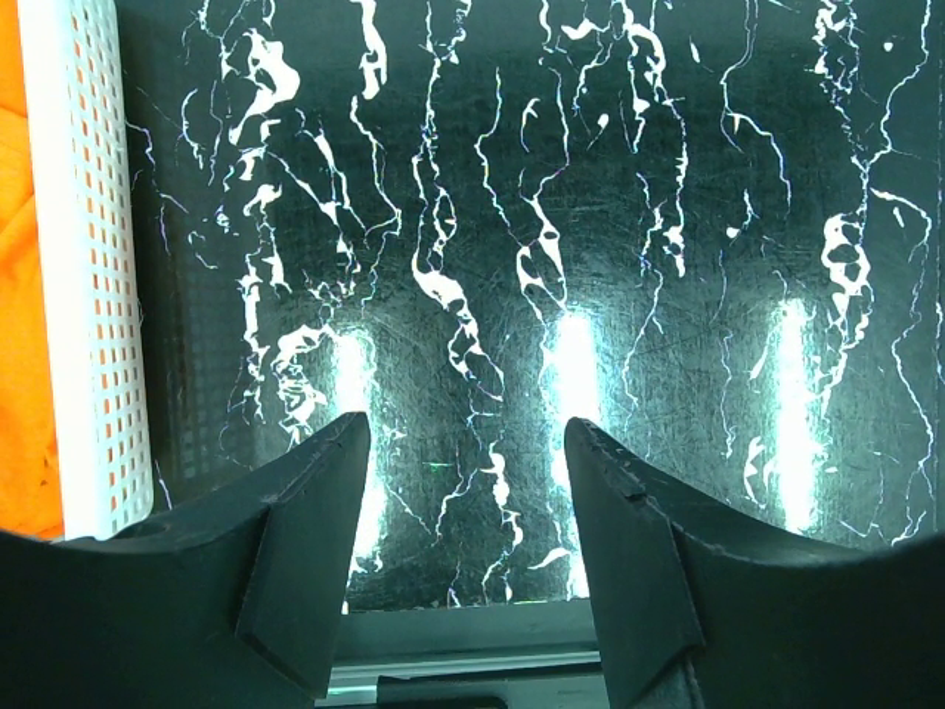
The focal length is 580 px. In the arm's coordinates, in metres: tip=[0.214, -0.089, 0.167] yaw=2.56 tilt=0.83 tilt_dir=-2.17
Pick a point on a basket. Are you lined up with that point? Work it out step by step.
Basket: at (70, 36)
Spot straight below the gripper: (462, 385)
Error right in the picture: about -0.147 m
Error up in the picture: about 0.133 m
Picture right, in the arm's axes = (cos(yaw), sin(yaw)) = (cos(2.56), sin(2.56)) = (-0.836, 0.549)
Picture up, in the arm's axes = (-sin(yaw), cos(yaw)) = (-0.549, -0.836)
Move = error right * picture right + error up * picture up = -0.147 * (-0.836, 0.549) + 0.133 * (-0.549, -0.836) = (0.050, -0.192) m
Target = tip + move = (0.214, -0.089) + (0.050, -0.192) = (0.264, -0.281) m
Length of the move = sqrt(0.050^2 + (-0.192)^2) = 0.198 m
Lined up (within 0.02 m)? 0.198 >= 0.02, so no
